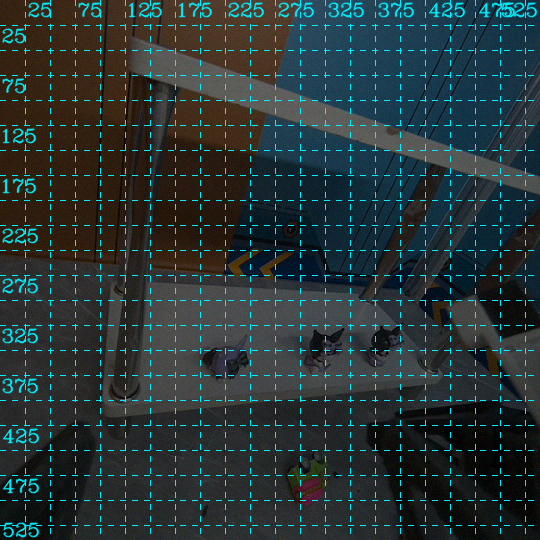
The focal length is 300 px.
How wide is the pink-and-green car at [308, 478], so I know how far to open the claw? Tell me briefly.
Best guess: 46 millimeters.
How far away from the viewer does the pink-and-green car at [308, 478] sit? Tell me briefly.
Estimated at 333 millimeters.
